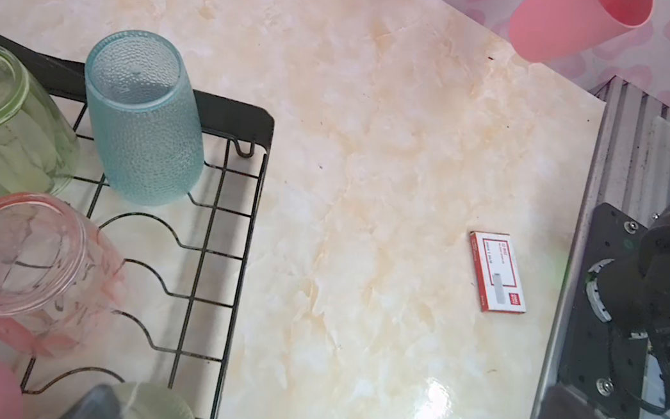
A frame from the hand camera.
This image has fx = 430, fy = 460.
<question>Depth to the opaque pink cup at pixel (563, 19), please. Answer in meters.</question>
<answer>approximately 0.367 meters</answer>
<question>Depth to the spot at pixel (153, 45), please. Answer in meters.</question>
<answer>approximately 0.265 meters</answer>
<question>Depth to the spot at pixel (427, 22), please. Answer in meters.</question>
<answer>approximately 0.546 meters</answer>
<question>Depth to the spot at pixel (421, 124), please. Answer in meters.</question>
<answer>approximately 0.476 meters</answer>
